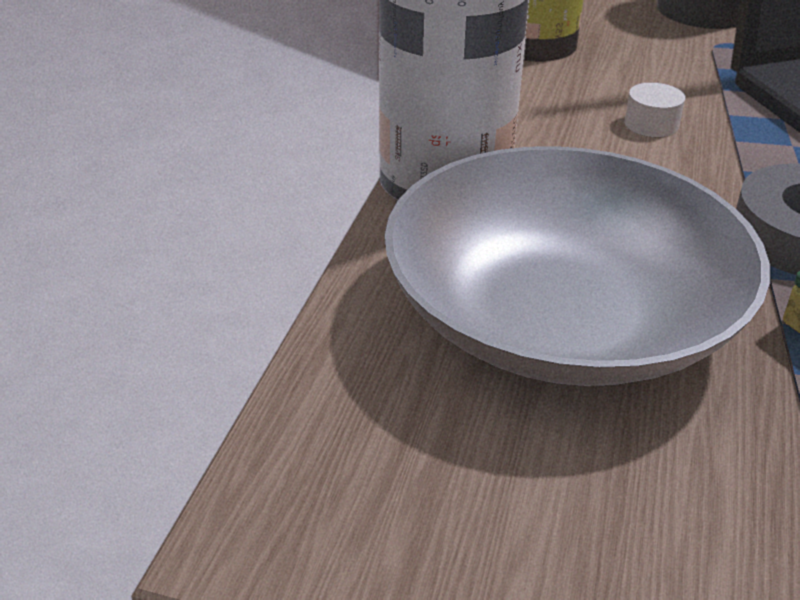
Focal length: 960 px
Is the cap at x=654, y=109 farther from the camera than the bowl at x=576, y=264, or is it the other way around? the cap
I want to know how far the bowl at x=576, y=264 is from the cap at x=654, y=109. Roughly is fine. ~14 centimeters
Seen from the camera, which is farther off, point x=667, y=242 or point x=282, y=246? point x=282, y=246
